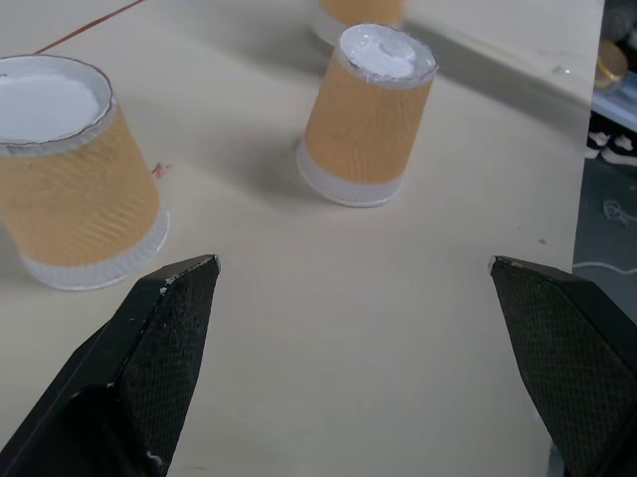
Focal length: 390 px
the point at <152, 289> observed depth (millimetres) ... 71
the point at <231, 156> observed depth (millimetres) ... 257
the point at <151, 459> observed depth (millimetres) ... 64
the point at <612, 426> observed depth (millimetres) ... 61
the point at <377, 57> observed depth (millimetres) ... 206
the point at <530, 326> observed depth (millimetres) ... 84
